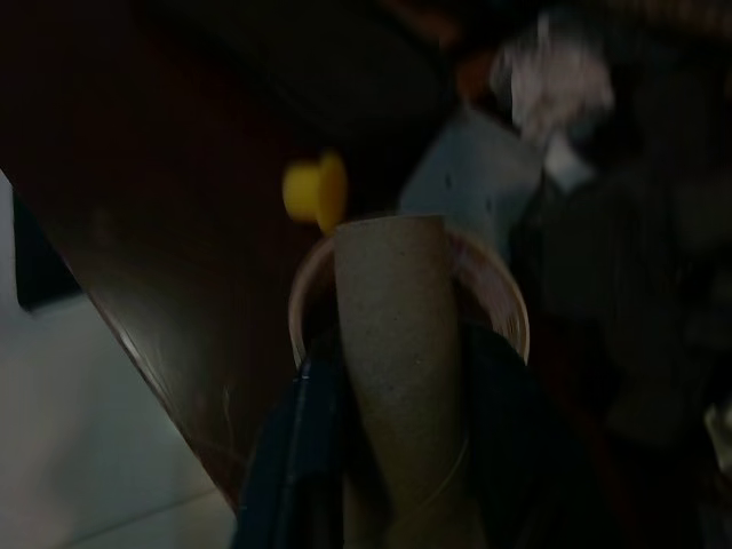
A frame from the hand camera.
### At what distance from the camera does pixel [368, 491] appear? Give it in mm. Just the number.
84

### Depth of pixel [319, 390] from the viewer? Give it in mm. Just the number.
79

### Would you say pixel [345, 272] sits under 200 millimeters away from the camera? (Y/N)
Y

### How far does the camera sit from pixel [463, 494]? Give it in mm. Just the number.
83

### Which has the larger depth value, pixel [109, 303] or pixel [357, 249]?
pixel [109, 303]

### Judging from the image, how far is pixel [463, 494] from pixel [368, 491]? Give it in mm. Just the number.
17

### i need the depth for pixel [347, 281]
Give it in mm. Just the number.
94

